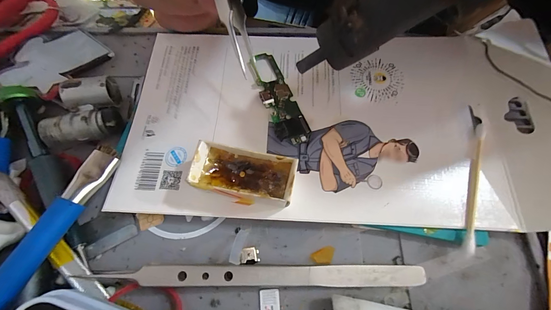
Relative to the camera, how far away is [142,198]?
0.12 m

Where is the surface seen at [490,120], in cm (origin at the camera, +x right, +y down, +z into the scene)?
(12.1, -1.9, 13.5)

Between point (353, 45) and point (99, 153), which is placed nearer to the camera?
point (353, 45)

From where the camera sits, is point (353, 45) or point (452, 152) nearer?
point (353, 45)

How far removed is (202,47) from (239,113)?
5.7cm

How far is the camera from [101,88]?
0.14 meters

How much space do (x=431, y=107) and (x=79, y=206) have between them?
0.19m

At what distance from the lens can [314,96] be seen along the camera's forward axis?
0.14 meters

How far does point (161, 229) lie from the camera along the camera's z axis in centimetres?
12.5

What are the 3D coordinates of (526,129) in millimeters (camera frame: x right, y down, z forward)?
(133, -13, 127)

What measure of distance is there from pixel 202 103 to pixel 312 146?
71mm

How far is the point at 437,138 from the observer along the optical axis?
0.437 feet

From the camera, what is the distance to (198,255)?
120mm

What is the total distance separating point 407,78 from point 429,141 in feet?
0.13

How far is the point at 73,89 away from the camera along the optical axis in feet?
0.44

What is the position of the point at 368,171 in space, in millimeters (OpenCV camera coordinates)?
(49, 9, 126)

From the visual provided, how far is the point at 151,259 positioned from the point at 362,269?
10.3 cm

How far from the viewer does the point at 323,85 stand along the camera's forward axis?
146 millimetres

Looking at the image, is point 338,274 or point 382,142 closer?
point 338,274

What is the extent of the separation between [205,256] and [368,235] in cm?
8.4

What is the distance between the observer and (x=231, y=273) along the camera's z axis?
0.11 m
